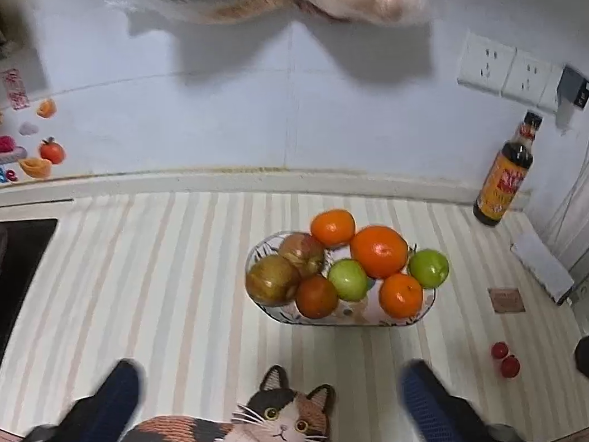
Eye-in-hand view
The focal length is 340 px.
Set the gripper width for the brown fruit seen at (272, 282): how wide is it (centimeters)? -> 6.2
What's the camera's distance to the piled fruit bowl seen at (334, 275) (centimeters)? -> 43.4
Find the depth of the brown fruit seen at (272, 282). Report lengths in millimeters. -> 396
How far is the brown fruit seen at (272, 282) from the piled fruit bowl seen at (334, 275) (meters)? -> 0.089
